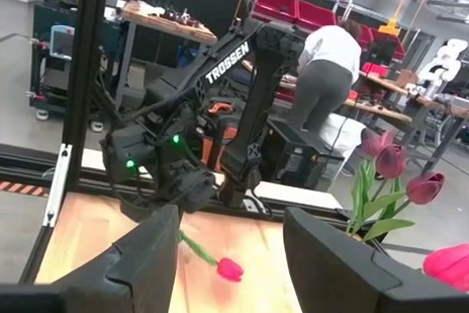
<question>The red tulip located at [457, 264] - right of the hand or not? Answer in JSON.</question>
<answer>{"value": true}</answer>
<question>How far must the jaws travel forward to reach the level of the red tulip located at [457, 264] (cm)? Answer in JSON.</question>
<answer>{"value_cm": 11.8}</answer>
